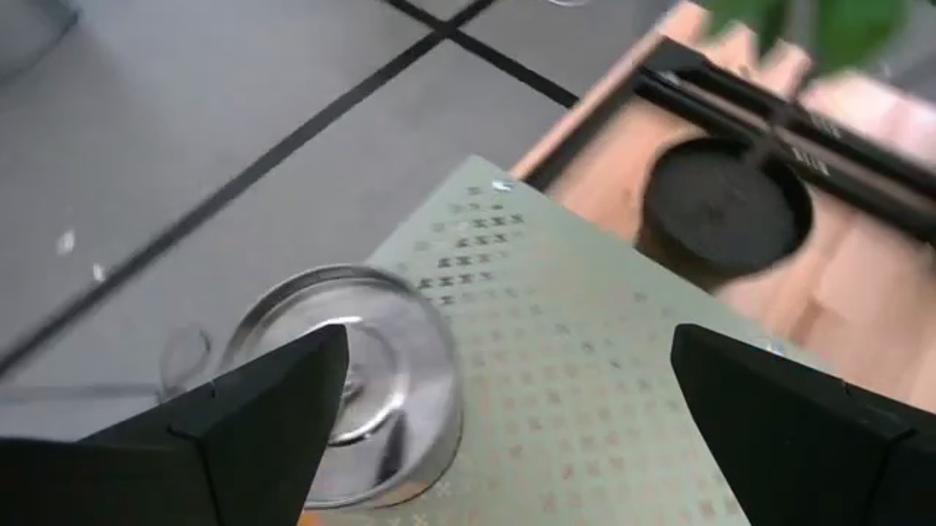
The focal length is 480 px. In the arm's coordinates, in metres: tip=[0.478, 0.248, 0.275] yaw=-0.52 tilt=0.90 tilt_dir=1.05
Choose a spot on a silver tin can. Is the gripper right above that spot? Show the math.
Silver tin can: pixel (391, 450)
Spot straight below the gripper: (496, 452)
Gap right in the image ~ -0.034 m
Gap up in the image ~ -0.016 m
Image right, in the arm's axes = (cos(yaw), sin(yaw)) = (cos(-0.52), sin(-0.52)) = (0.868, -0.497)
Image up, in the arm's axes = (-sin(yaw), cos(yaw)) = (0.497, 0.868)
Move = gap right * image right + gap up * image up = -0.034 * (0.868, -0.497) + (-0.016) * (0.497, 0.868) = (-0.037, 0.003) m
New position = tip + move = (0.478, 0.248) + (-0.037, 0.003) = (0.441, 0.251) m
Distance to move = sqrt((-0.037)**2 + 0.003**2) = 0.037 m
Lined up (within 0.02 m)? 0.037 >= 0.02, so no
